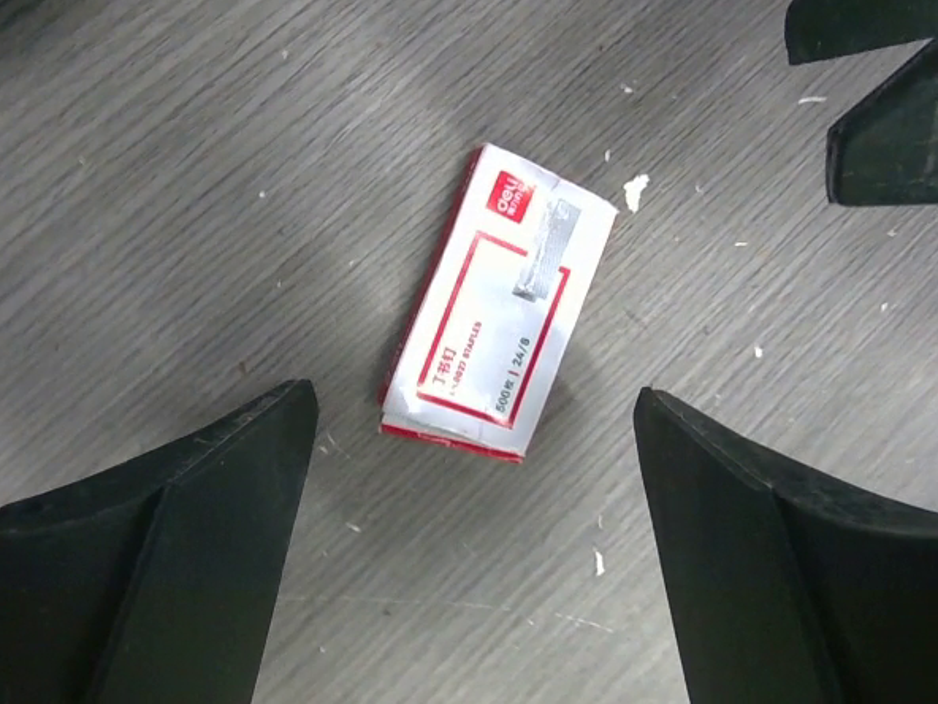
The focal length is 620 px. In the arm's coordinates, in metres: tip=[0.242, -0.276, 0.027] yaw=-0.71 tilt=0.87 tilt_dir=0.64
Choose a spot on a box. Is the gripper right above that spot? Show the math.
Box: at (479, 340)
Going straight down, the gripper lands at: (470, 395)
Offset right in the picture ≈ 0.002 m
Offset up in the picture ≈ 0.013 m
Picture right, in the arm's axes = (cos(yaw), sin(yaw)) = (cos(-0.71), sin(-0.71)) = (0.758, -0.652)
Picture up, in the arm's axes = (-sin(yaw), cos(yaw)) = (0.652, 0.758)
Move = offset right × picture right + offset up × picture up = 0.002 × (0.758, -0.652) + 0.013 × (0.652, 0.758) = (0.010, 0.009) m
Target = tip + move = (0.242, -0.276) + (0.010, 0.009) = (0.252, -0.267) m
Distance to move = √(0.010² + 0.009²) = 0.013 m
Lined up (within 0.02 m)? 0.013 < 0.02, so yes
